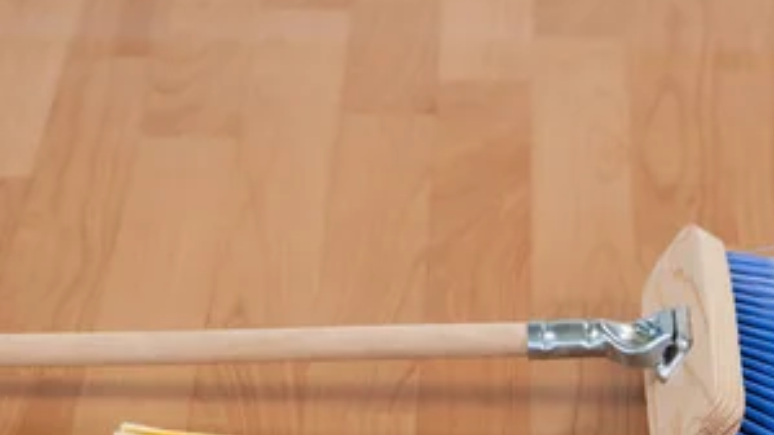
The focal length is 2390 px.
The depth of the blue brush bristle at <772, 397> is 1.55 meters.
The segment joining the metal bracket at <617, 340> and the blue brush bristle at <772, 397> has a length of 0.11 meters.
The z-distance from the camera to the brush head end cap at <707, 363> is 1.50 meters.
Along the camera's viewing axis, the metal bracket at <617, 340> is 1.57 meters out.
From the viewpoint of this photo, the point at <728, 112> is 1.87 meters away.
The segment joining the brush head end cap at <707, 363> and the point at <169, 89> has a length of 0.60 meters.
The point at <728, 112> lies at a distance from the point at <464, 236> of about 0.25 meters.
